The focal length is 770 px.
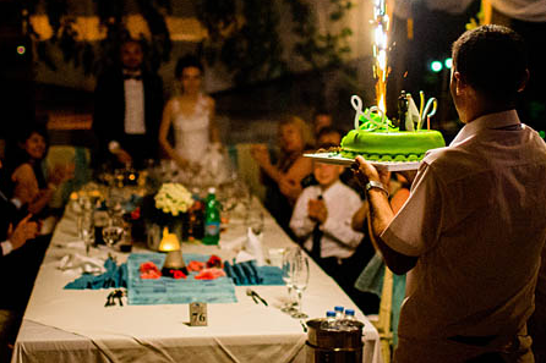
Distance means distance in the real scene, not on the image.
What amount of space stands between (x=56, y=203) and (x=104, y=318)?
13.5 ft

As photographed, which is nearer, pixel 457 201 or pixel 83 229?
pixel 457 201

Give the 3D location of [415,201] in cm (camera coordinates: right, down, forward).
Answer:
(38, 5, 207)

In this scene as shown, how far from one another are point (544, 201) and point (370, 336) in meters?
1.08

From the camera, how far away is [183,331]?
2.95 metres

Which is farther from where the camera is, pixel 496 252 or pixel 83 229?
pixel 83 229

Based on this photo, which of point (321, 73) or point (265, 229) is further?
point (321, 73)

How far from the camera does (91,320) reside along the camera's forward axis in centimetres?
306

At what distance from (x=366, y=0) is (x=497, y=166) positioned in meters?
6.80

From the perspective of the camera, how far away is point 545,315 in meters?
5.01

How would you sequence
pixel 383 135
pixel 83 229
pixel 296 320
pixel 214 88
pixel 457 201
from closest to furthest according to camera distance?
pixel 457 201 < pixel 383 135 < pixel 296 320 < pixel 83 229 < pixel 214 88

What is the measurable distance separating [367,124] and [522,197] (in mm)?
760

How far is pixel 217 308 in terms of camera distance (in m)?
3.23

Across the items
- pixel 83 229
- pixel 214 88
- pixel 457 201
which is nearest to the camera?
pixel 457 201

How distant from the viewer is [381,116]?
9.05ft

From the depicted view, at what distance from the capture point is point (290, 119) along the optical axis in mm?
8230

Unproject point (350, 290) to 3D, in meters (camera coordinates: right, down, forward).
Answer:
(0.48, 0.67, 4.91)

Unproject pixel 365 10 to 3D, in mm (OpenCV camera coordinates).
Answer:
(1033, -1912, 8512)

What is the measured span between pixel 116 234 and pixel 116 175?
1.72 metres

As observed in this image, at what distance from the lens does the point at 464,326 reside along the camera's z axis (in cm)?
213

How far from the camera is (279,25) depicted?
8.38m

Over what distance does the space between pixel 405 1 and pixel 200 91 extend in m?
2.20

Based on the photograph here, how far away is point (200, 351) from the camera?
9.56 feet
